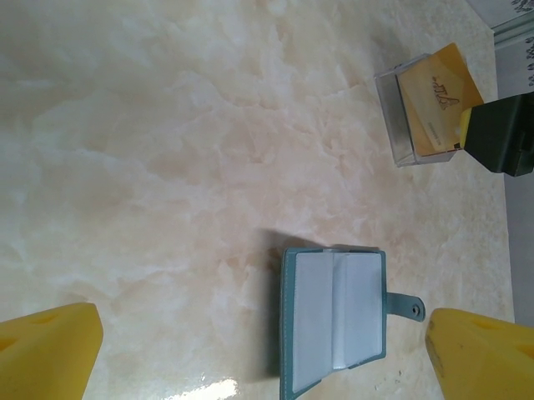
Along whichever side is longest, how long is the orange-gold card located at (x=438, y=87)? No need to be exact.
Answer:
Roughly 0.09 meters.
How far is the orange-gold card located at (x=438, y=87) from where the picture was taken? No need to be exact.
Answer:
Roughly 0.32 meters.
